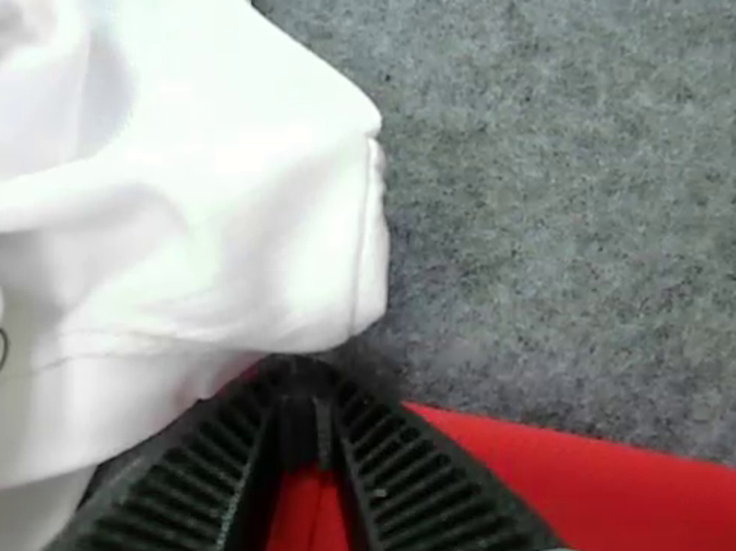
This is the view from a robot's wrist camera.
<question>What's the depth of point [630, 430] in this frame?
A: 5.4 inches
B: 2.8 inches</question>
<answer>A</answer>
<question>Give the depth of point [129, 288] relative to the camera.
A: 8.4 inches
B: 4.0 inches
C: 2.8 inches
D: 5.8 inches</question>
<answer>B</answer>
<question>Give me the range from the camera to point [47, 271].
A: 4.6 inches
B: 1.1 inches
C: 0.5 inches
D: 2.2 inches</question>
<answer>A</answer>
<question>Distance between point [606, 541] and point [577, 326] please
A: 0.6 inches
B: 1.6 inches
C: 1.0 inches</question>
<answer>B</answer>
